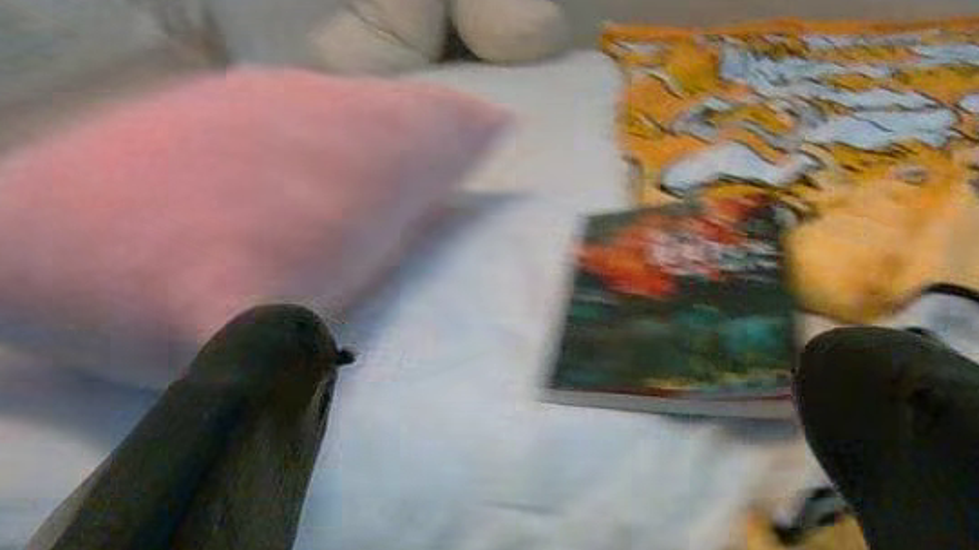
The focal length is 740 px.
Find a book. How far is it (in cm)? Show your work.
Position in the image: (679, 308)
Endpoints: (566, 301), (792, 308)
Size in the image = sqrt((792 - 566)^2 + (308 - 301)^2) = 226 px
Actual size: about 13.4 cm
Distance from the camera = focal length * actual size / size in the image = 740 * 13.4 / 226 = 43.9 cm
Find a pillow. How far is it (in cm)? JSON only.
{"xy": [219, 194], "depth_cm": 37.4}
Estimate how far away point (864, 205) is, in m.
0.496
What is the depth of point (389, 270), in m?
0.537
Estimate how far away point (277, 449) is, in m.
0.081
